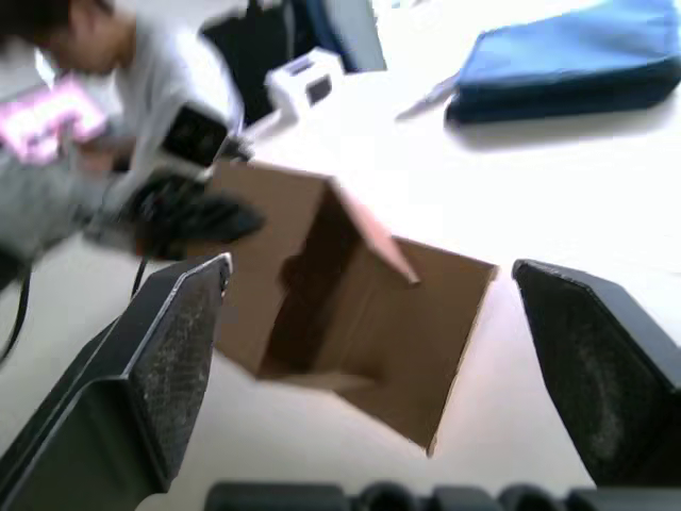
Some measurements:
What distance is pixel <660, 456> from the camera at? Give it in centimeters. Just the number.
6.0

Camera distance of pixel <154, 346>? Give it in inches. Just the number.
2.5

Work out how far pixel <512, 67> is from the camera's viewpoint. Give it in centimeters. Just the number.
47.6

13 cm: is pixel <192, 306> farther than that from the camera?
No.

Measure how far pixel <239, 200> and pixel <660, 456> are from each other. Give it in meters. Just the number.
0.212

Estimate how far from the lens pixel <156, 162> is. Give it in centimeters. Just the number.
28.9

